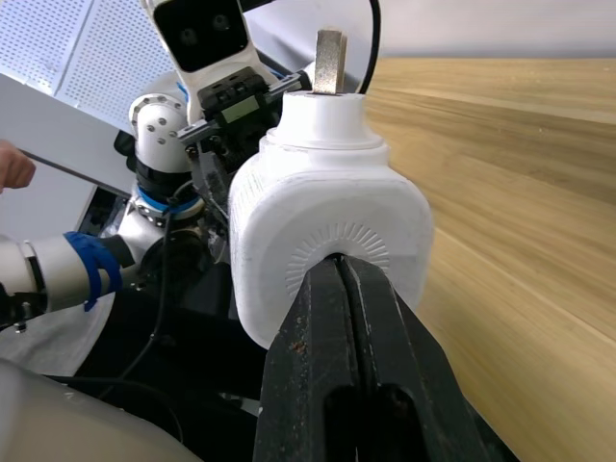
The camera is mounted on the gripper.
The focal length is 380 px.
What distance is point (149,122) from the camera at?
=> About 267 millimeters from the camera.
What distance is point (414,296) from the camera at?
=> About 117 millimeters from the camera.
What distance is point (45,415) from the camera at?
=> About 227 millimeters from the camera.
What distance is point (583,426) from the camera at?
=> About 218 millimeters from the camera.
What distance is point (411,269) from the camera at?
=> About 111 millimeters from the camera.
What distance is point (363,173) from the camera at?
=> About 95 millimeters from the camera.
